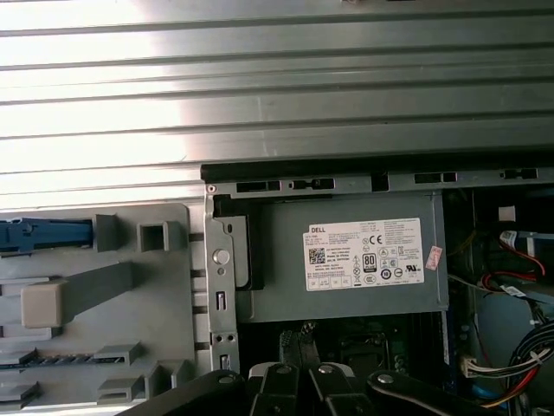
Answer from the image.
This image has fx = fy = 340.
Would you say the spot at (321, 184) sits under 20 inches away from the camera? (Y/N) Y
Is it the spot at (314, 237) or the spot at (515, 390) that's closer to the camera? The spot at (314, 237) is the nearer one.
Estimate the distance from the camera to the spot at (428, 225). Depth: 8.8 inches.
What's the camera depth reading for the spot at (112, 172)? About 14.8 inches.
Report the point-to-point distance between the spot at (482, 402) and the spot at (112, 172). Best guess: 17.7 inches.
